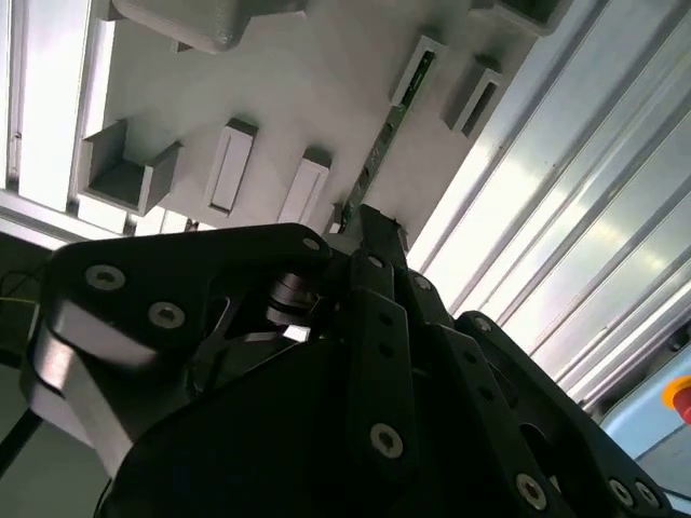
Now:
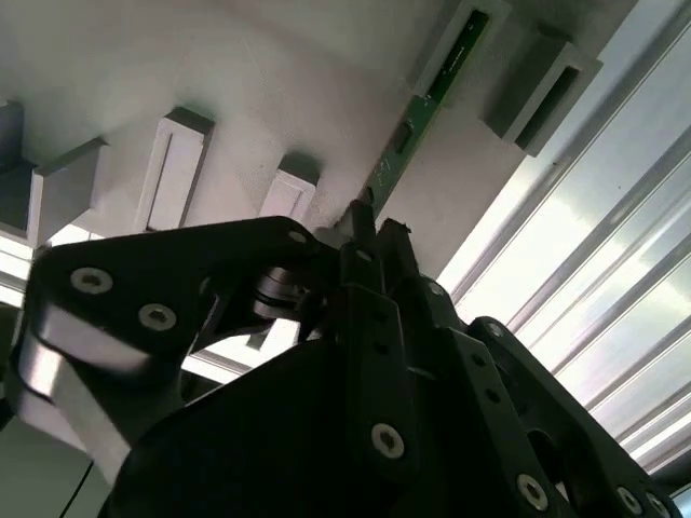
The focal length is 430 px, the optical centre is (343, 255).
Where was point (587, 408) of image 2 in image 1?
[545, 338]
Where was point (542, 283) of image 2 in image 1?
[498, 236]
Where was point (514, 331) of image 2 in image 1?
[481, 276]
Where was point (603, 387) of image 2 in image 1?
[555, 320]
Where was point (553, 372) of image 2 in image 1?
[515, 309]
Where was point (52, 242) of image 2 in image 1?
[140, 219]
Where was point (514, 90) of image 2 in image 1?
[460, 98]
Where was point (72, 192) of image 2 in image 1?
[162, 180]
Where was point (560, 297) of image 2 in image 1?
[513, 247]
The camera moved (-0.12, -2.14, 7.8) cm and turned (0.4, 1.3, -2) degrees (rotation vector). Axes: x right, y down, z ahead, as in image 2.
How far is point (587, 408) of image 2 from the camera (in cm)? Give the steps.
Same point in image 1: (545, 338)
Lens distortion: small
Without the rotation = (545, 338) rotated by (-0.4, -1.3, 2) degrees = (530, 347)
Shift in y = 347 - 408 = -61 px
Pixels from centre = 347 - 255 = 92 px
Depth = (focal length * move down - pixels from centre * move ahead) / shift = (430 * (-2.14) - 92 * 7.8) / (-61) = (-920.2 - 717.6) / (-61) = -1637.8 / (-61) = 26.8 cm
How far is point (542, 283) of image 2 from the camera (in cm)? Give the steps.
Same point in image 1: (498, 236)
Lens distortion: small
Without the rotation = (498, 236) rotated by (-0.4, -1.3, 2) degrees = (488, 244)
Shift in x = 488 - 542 = -54 px
Pixels from centre = 488 - 343 = 145 px
Depth = (focal length * move right - pixels from centre * move ahead) / shift = (430 * (-0.12) - 145 * 7.8) / (-54) = (-51.6 - 1131) / (-54) = -1182.6 / (-54) = 21.9 cm
